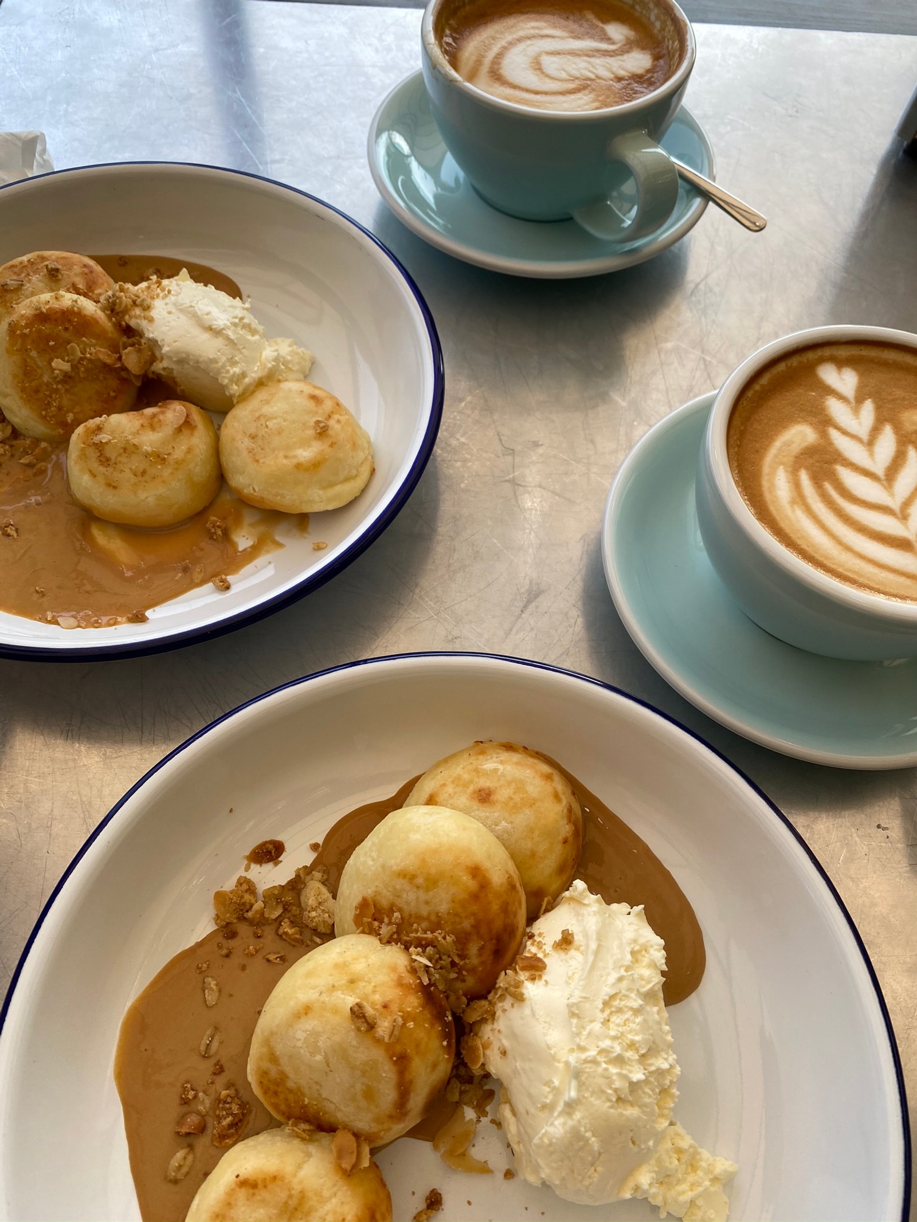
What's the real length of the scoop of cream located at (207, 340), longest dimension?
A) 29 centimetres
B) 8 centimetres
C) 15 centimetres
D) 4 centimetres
B) 8 centimetres
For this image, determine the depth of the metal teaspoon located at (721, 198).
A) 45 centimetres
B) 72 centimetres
A) 45 centimetres
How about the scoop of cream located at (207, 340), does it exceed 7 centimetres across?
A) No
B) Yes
A) No
